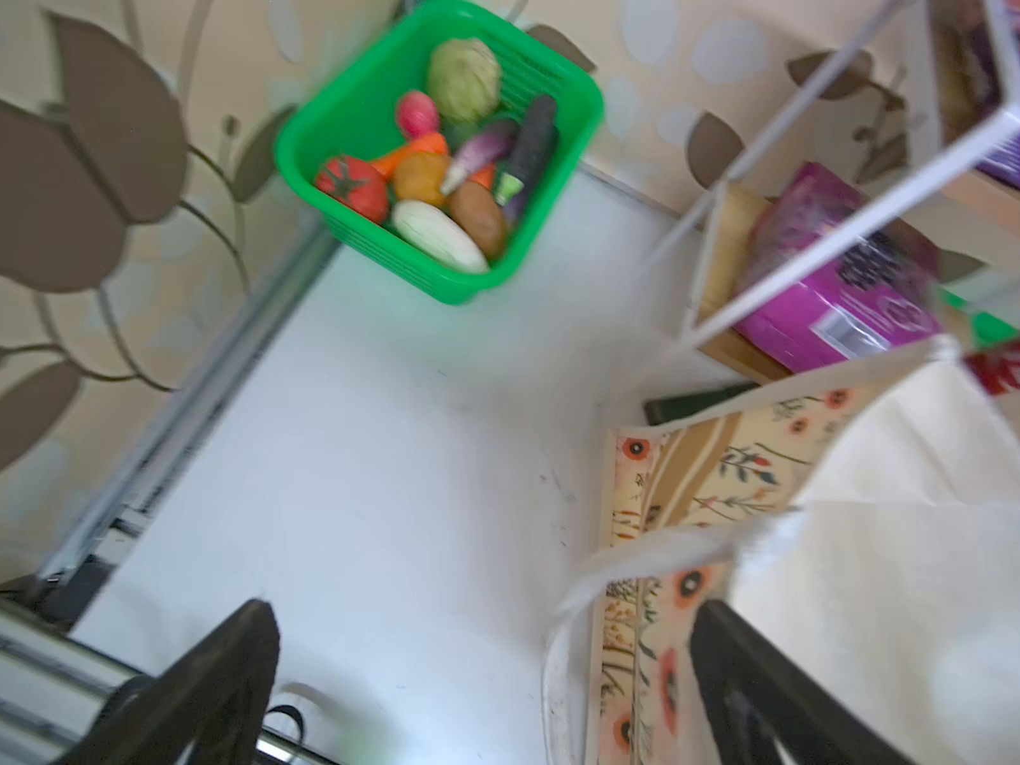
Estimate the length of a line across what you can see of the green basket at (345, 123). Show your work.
True size ≈ 26.4 cm
Edges: (337, 78), (551, 208)
Size in pixels = √((551 − 337)² + (208 − 78)²) = 250 px
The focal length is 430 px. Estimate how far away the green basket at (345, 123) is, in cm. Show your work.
Depth = focal length × true size / size in pixels = 430 × 26.4 / 250 = 45.4 cm
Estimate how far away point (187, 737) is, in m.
0.068
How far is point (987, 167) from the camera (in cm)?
19.5
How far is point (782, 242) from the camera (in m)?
0.336
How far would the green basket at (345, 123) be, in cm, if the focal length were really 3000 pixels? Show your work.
Depth = focal length × true size / size in pixels = 3000 × 26.4 / 250 = 316.8 cm
